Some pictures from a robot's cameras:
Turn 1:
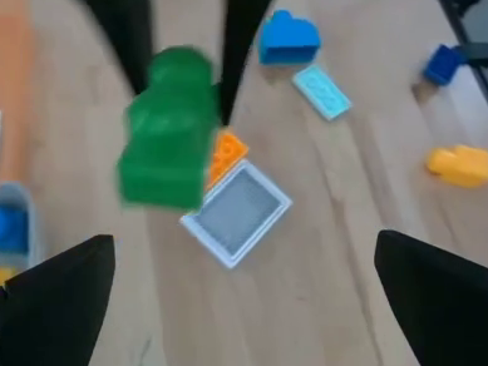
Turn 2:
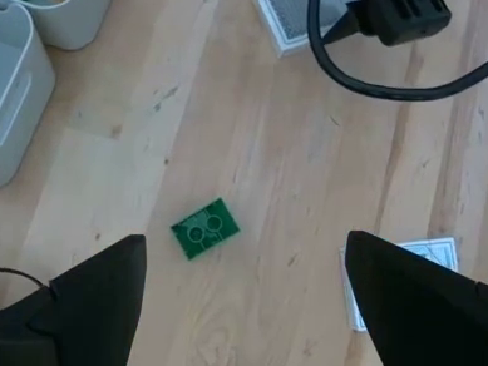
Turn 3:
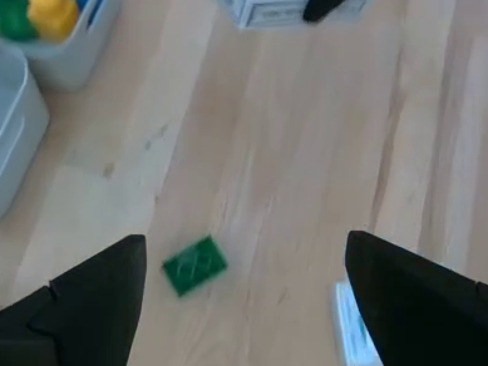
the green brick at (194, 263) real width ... 31 millimeters
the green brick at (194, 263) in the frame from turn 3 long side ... 47 millimeters
